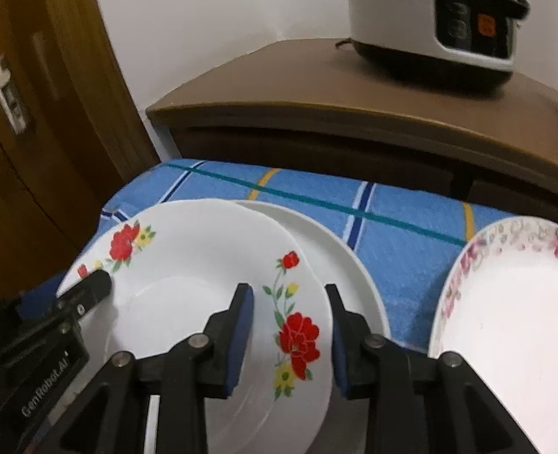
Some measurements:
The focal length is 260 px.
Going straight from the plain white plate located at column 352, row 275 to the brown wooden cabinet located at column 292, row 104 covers 156 millimeters.
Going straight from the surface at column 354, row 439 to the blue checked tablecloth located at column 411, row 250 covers 111 millimeters.
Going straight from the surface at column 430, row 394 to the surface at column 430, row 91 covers 253 millimeters.
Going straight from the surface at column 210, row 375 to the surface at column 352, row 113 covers 198 millimeters.
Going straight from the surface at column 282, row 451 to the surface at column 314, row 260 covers 105 millimeters.
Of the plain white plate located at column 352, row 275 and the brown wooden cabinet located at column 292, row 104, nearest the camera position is the plain white plate.
